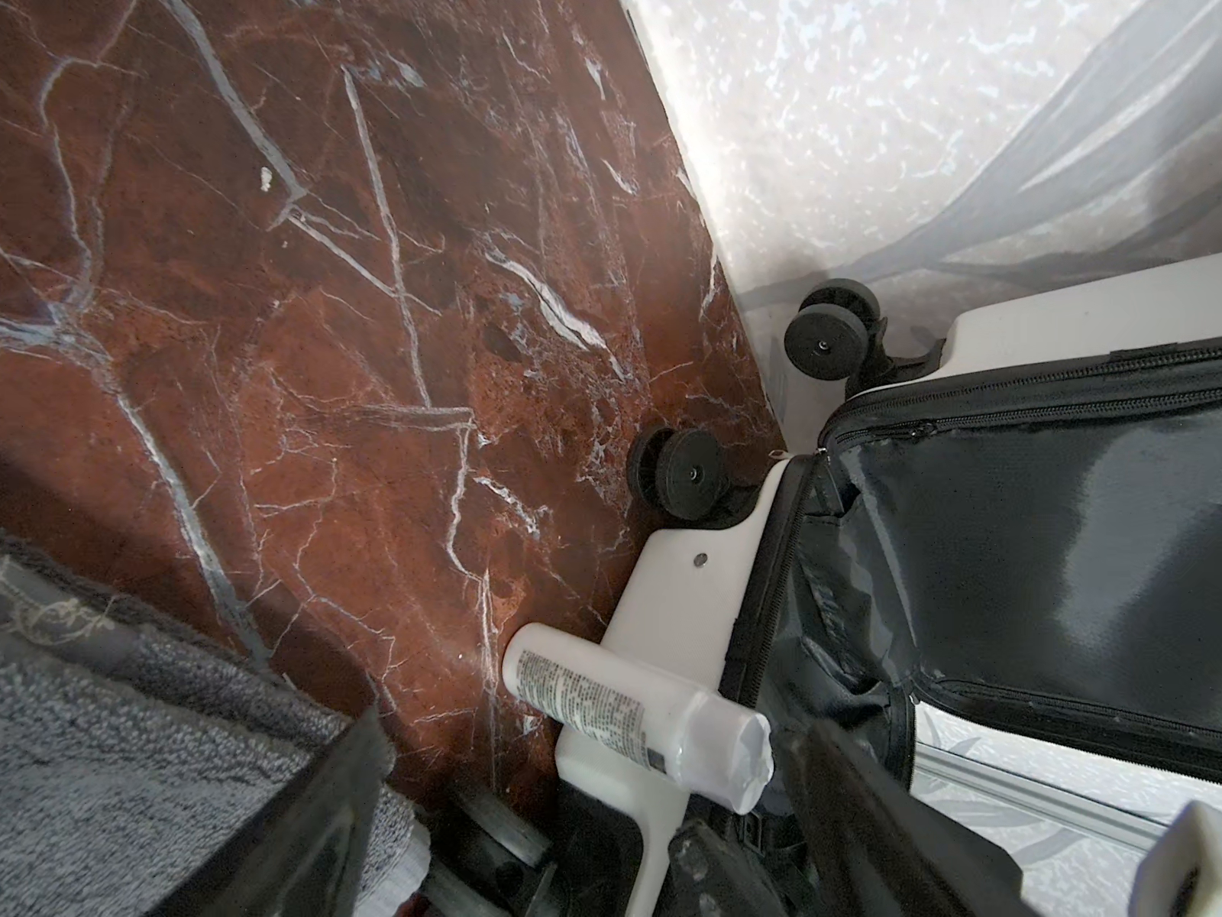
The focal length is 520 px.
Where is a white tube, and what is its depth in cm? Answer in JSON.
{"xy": [636, 708], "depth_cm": 22.3}
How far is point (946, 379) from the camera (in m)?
0.309
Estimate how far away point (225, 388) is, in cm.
19.5
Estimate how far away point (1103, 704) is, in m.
0.421
